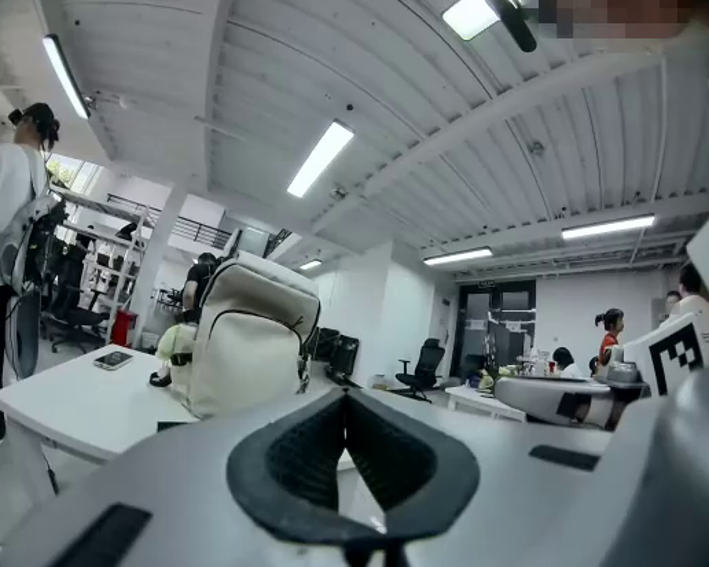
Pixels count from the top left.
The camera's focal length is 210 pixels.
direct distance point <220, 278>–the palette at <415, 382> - Palette not visible
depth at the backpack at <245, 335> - 0.45 meters
